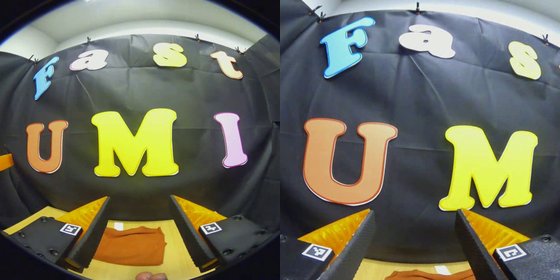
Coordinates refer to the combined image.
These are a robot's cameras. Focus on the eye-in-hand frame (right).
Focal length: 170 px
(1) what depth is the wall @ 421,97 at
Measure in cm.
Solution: 52.6
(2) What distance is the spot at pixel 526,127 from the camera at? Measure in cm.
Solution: 54.2
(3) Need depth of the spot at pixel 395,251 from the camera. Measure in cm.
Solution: 43.8
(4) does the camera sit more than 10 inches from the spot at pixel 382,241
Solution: Yes.
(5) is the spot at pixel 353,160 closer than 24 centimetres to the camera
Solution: No.
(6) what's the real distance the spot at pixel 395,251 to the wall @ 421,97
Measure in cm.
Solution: 59.7
